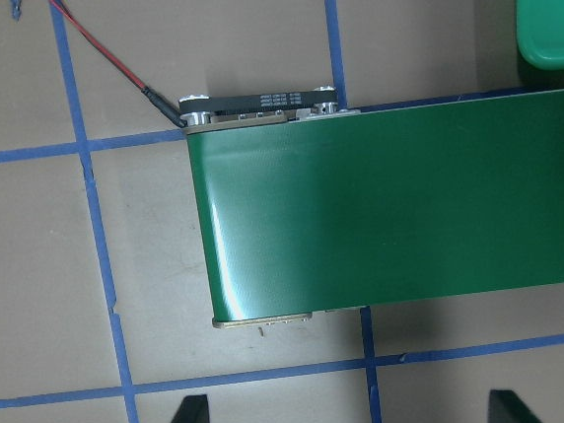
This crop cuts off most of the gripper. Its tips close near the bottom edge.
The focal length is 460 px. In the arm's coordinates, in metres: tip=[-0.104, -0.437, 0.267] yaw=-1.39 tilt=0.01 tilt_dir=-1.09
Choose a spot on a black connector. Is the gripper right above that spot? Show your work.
Black connector: at (167, 108)
Spot straight below the gripper: (324, 283)
Offset right in the picture: about -0.134 m
Offset up in the picture: about 0.149 m
Picture right, in the arm's axes = (cos(yaw), sin(yaw)) = (cos(-1.39), sin(-1.39)) = (0.180, -0.984)
Picture up, in the arm's axes = (-sin(yaw), cos(yaw)) = (0.984, 0.180)
Move = offset right * picture right + offset up * picture up = -0.134 * (0.180, -0.984) + 0.149 * (0.984, 0.180) = (0.122, 0.159) m
Goal = tip + move = (-0.104, -0.437) + (0.122, 0.159) = (0.018, -0.278) m
Length of the move = sqrt(0.122^2 + 0.159^2) = 0.200 m
Lined up (within 0.02 m)? 0.200 >= 0.02, so no
